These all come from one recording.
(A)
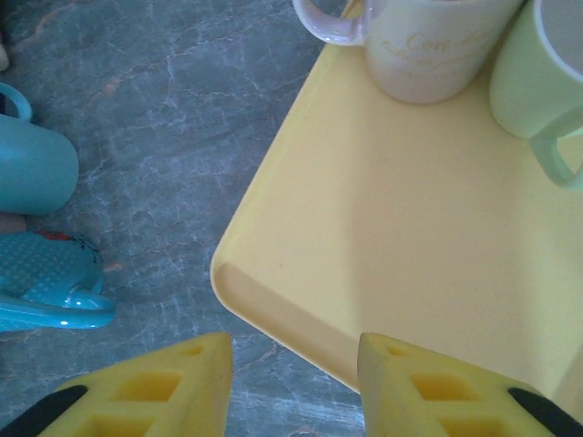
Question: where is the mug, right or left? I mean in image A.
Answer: right

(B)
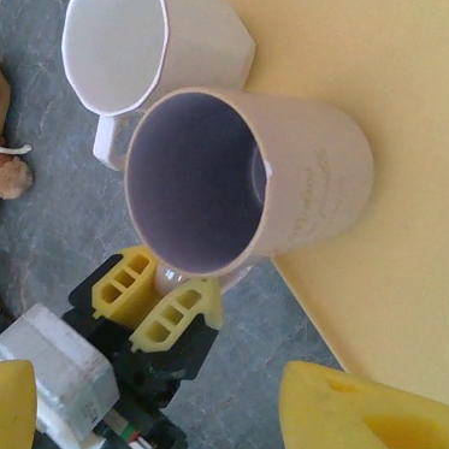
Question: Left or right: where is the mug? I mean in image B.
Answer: left

